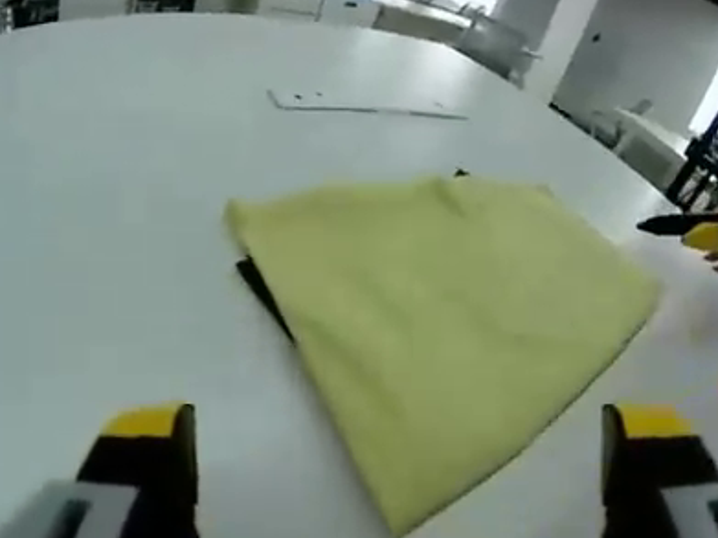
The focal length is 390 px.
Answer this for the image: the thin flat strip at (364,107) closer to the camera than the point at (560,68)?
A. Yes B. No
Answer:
A. Yes
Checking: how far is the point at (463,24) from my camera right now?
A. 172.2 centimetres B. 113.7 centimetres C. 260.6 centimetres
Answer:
C. 260.6 centimetres
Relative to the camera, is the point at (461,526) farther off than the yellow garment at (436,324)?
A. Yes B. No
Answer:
B. No
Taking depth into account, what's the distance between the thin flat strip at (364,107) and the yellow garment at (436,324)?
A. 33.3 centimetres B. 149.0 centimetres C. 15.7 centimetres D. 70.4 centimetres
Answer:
A. 33.3 centimetres
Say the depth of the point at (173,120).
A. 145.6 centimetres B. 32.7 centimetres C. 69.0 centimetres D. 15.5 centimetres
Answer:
B. 32.7 centimetres
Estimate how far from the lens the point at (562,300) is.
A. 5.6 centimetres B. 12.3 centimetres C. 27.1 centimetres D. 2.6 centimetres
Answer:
C. 27.1 centimetres
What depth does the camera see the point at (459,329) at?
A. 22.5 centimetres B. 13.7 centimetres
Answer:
A. 22.5 centimetres
